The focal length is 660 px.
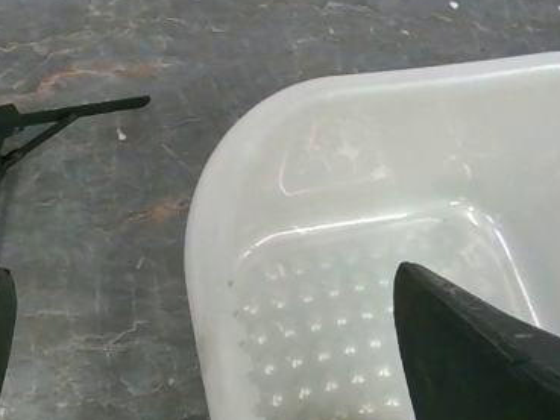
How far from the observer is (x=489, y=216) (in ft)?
1.485

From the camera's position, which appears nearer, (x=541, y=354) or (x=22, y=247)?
(x=541, y=354)

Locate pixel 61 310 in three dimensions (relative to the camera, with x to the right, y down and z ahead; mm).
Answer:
(-127, 58, 369)

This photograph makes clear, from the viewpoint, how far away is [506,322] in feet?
0.370

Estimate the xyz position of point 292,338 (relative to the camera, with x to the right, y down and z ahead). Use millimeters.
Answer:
(6, 78, 400)

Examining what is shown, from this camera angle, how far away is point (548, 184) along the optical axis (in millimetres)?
411

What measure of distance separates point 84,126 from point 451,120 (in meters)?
0.222

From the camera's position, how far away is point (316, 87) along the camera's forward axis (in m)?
0.294

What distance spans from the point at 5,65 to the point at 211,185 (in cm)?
22.5

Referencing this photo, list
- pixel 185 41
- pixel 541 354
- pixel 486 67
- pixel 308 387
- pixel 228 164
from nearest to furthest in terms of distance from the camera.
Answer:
1. pixel 541 354
2. pixel 228 164
3. pixel 486 67
4. pixel 308 387
5. pixel 185 41

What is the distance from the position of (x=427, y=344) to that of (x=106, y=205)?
300 mm

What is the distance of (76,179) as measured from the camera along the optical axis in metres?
0.396

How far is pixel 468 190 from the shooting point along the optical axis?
1.436ft

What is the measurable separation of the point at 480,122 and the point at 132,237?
0.209 metres

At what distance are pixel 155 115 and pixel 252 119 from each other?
0.165 m

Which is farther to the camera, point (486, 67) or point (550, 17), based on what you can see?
point (550, 17)

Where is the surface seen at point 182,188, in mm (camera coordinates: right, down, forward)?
(-63, -14, 414)

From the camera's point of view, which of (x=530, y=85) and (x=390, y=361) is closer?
(x=530, y=85)

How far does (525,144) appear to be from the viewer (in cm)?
39.1

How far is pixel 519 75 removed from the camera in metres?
0.335

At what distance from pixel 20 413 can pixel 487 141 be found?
0.300 meters

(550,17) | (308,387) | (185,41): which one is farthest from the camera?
(550,17)

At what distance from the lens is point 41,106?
405 millimetres
